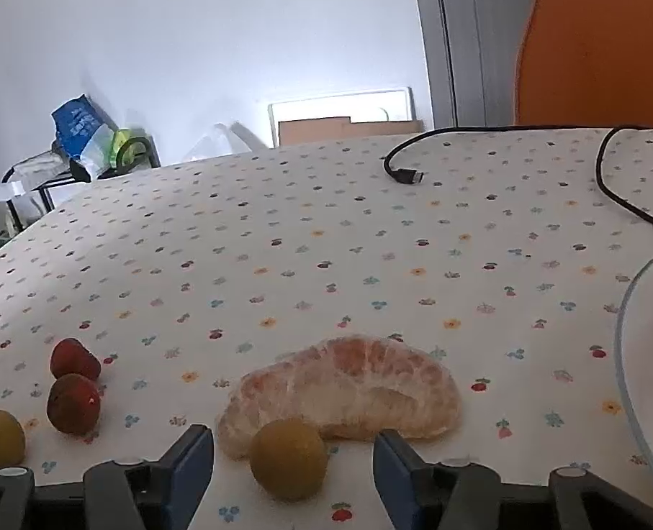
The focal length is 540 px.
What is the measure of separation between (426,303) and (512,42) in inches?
57.15

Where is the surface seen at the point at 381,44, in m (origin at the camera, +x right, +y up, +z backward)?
(0.172, 0.673, -1.545)

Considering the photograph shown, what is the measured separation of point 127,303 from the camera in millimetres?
298

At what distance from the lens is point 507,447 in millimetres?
167

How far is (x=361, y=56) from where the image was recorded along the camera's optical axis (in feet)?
5.171

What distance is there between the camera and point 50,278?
0.352 meters

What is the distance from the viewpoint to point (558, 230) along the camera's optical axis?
0.952ft

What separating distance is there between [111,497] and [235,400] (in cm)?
11.6

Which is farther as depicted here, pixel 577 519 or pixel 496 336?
pixel 496 336

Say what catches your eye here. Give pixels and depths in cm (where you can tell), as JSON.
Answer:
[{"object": "black cable", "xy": [599, 176]}, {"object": "small olive-brown round fruit", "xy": [289, 457], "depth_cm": 16.1}]

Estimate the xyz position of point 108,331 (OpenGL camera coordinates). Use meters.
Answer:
(-0.119, -0.035, -0.276)

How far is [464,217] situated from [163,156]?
173.7 cm

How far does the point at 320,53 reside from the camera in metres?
1.596

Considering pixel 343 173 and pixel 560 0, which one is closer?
pixel 343 173

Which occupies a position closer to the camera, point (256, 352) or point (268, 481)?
point (268, 481)

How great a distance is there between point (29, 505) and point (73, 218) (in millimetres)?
437

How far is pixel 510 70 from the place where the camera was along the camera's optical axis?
147.5 centimetres

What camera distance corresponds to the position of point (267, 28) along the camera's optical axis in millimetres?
1589
